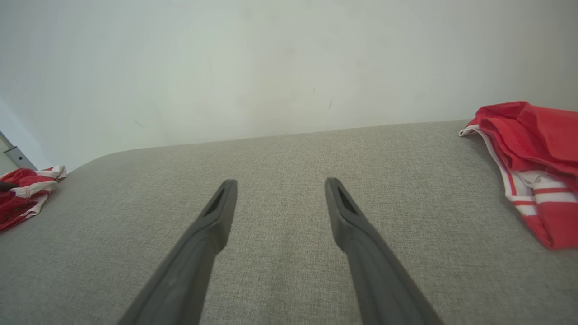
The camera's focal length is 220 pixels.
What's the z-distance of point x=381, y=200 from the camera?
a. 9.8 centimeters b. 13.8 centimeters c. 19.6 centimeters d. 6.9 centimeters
c

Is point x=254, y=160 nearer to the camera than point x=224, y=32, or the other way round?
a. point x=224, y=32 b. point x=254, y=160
b

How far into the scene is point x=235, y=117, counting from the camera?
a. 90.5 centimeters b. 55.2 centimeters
b

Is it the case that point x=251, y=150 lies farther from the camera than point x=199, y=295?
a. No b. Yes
b

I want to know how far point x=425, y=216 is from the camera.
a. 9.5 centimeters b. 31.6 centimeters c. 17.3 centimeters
c

